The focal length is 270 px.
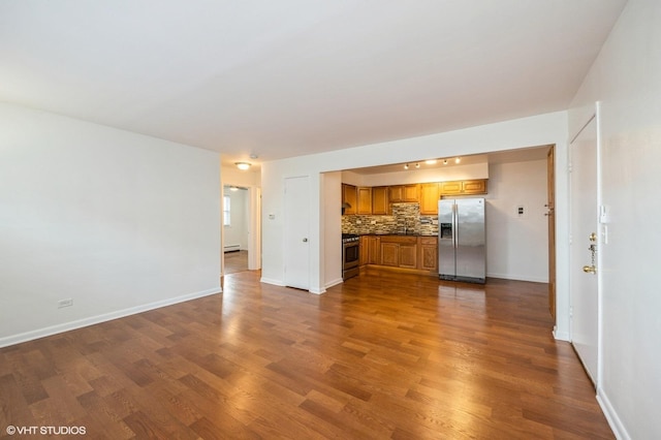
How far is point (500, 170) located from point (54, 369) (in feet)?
24.9

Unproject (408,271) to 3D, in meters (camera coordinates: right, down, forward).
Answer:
(1.92, 1.26, 6.56)

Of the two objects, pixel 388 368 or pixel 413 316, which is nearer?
pixel 388 368

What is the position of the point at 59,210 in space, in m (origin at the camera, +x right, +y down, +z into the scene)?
(-3.26, -0.12, 3.22)

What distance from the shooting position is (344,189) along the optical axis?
658 cm

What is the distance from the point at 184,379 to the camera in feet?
7.43

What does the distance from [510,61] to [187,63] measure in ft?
8.14

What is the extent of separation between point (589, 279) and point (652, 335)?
3.76 ft

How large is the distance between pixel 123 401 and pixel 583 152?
4285 mm

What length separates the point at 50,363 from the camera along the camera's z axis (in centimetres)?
253

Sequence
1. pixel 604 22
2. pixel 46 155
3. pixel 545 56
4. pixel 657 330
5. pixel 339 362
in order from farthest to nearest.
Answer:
1. pixel 46 155
2. pixel 339 362
3. pixel 545 56
4. pixel 604 22
5. pixel 657 330

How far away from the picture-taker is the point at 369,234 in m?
7.09

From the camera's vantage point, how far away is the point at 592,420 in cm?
177

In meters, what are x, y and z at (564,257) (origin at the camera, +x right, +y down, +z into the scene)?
(2.60, 0.42, 2.97)

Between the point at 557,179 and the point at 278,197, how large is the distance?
438 cm

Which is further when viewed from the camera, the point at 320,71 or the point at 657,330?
the point at 320,71

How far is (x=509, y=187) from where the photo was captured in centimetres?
583

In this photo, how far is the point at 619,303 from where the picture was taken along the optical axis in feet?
5.41

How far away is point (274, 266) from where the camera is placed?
18.2ft

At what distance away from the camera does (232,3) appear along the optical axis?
1.48 metres

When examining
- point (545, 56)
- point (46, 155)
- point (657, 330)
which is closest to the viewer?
point (657, 330)

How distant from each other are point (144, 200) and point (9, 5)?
279 cm

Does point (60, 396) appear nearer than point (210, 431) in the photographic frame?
No
